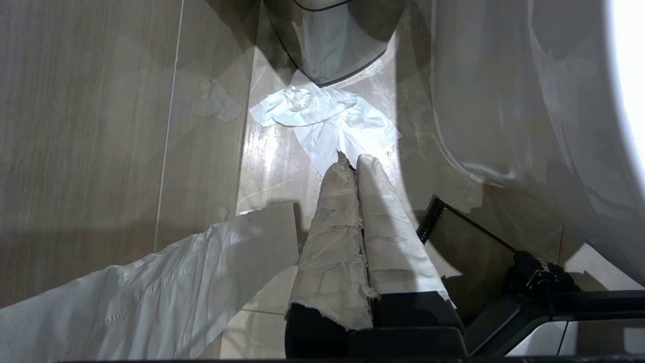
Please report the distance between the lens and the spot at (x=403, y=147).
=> 59.1 cm
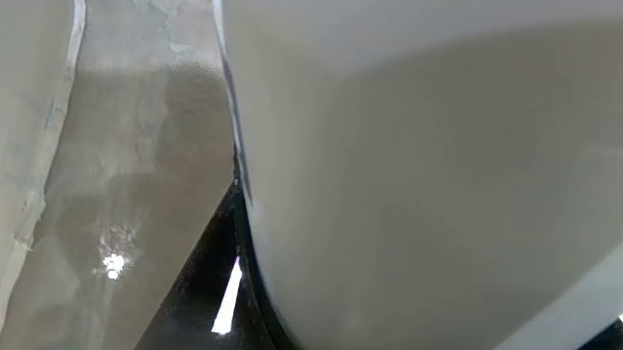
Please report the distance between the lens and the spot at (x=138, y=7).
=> 29.6 cm
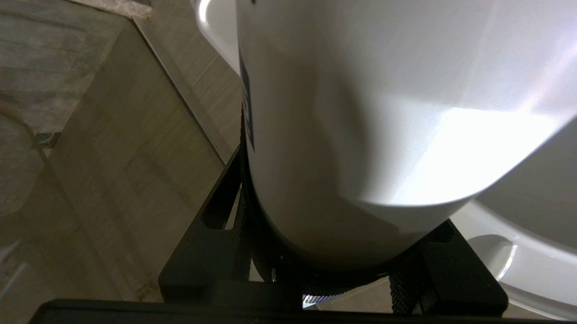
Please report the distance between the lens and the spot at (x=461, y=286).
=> 7.1 cm
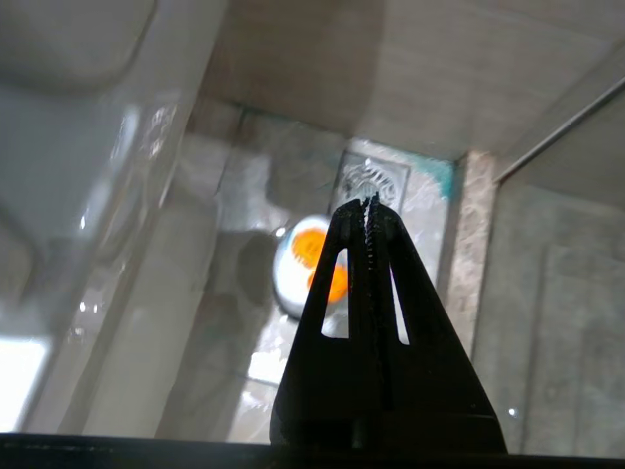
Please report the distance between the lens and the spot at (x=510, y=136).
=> 52.2 cm
